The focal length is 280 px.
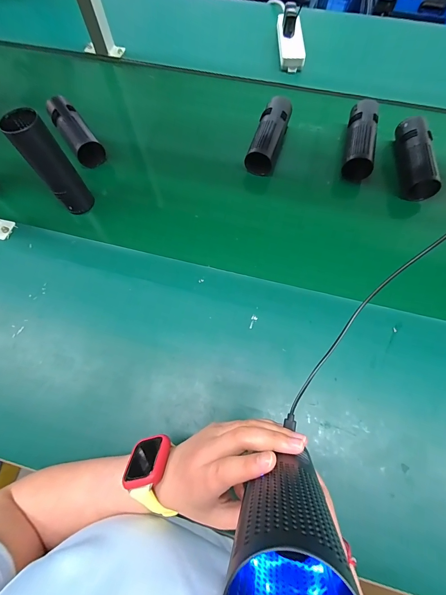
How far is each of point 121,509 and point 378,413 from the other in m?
0.341

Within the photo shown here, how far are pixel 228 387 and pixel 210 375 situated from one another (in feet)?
0.101

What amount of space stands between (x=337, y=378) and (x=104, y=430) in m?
0.333

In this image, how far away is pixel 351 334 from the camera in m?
0.424

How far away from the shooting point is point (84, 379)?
1.304 ft

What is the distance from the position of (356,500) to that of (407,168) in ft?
1.847

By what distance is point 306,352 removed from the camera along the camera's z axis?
0.414 m

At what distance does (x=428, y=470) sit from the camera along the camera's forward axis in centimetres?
36.2

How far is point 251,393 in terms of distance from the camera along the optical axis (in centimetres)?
39.2

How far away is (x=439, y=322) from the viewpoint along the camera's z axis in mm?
438

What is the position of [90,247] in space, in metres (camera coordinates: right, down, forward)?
(-0.231, -0.087, 0.486)

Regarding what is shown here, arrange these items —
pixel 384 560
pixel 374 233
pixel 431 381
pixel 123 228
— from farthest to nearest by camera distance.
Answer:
pixel 123 228 > pixel 374 233 > pixel 431 381 > pixel 384 560

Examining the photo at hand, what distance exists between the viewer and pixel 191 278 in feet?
1.527

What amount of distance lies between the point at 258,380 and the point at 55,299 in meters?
0.343

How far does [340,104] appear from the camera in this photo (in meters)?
0.615

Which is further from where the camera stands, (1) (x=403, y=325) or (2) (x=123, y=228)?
(2) (x=123, y=228)

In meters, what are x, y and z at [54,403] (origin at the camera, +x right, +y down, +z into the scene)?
(-0.232, 0.147, 0.383)

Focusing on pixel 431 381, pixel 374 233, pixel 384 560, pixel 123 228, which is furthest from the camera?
pixel 123 228

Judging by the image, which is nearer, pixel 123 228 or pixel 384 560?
pixel 384 560

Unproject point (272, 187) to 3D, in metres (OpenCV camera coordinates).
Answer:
(0.109, -0.241, 0.608)

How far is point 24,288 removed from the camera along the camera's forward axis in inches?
17.72

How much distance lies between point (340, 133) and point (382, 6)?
1254mm

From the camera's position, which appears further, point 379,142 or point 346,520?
point 379,142
